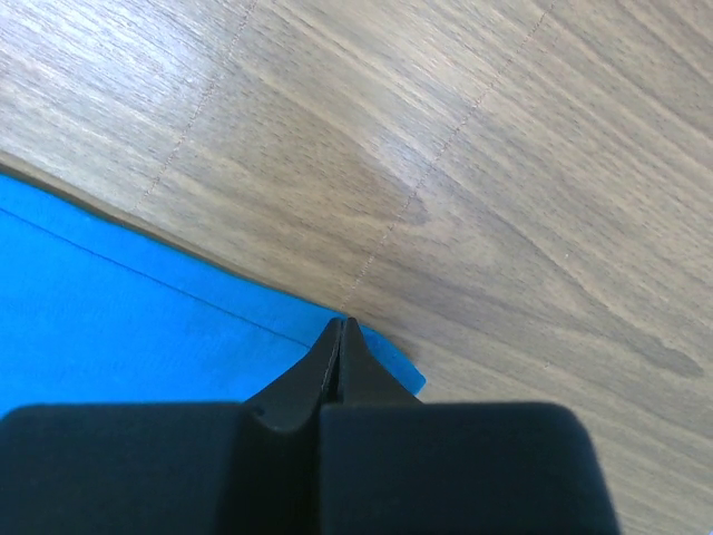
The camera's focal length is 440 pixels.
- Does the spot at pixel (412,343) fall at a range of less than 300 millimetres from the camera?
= Yes
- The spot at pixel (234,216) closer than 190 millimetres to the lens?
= Yes
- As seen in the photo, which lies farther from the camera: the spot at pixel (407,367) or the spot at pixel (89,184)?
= spot at pixel (407,367)
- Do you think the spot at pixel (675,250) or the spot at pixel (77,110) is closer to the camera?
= spot at pixel (77,110)
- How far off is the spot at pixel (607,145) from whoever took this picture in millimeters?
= 146
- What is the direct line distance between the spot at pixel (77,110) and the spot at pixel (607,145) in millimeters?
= 166
